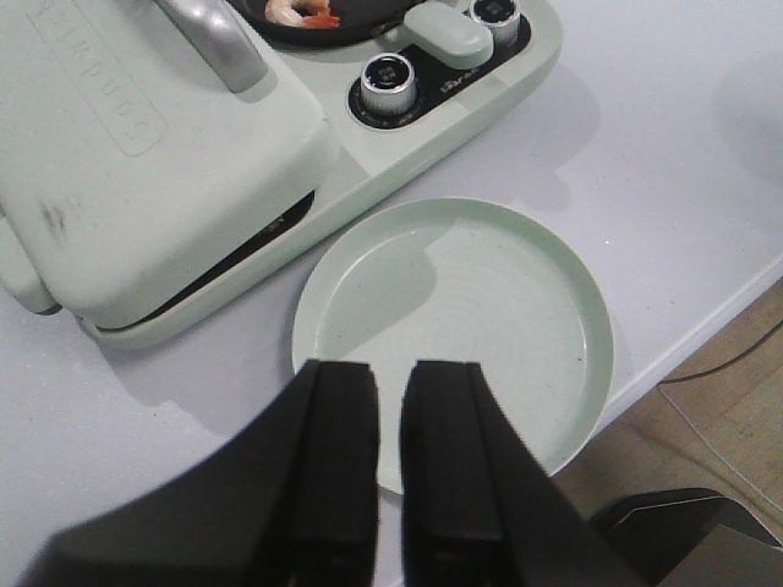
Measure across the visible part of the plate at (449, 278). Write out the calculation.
True span ~ 18.6 cm
Edges: (292, 359), (610, 323)
Apparent span = sqrt((610 - 292)**2 + (359 - 323)**2) = 320 px
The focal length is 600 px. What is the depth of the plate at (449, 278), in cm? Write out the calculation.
Depth = focal length * true span / apparent span = 600 * 18.6 / 320 = 34.9 cm
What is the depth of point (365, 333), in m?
0.366
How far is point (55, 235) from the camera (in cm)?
29.4
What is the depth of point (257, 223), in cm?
31.3
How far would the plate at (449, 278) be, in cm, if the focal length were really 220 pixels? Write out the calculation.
Depth = focal length * true span / apparent span = 220 * 18.6 / 320 = 12.8 cm
